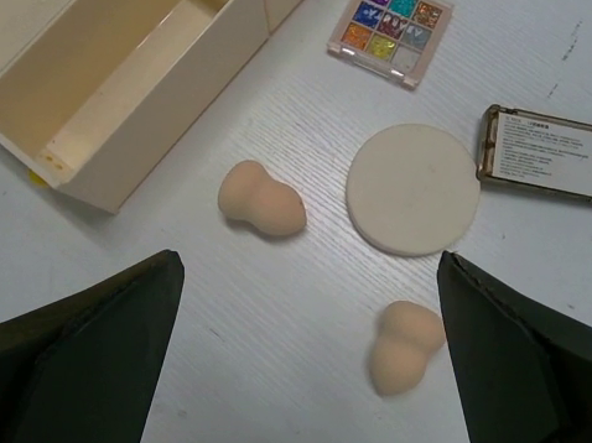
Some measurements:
**Gripper's leading side when heading for the multicolour palette, camera view: left or right?**
right

**Turning the picture 90 degrees anticlockwise into portrait, which half would hold the multicolour palette, the bottom or top?**
top

**Seen through the front of a slide of this image, which side holds the pale wooden three-compartment tray near (94, 26), right or left?**
left

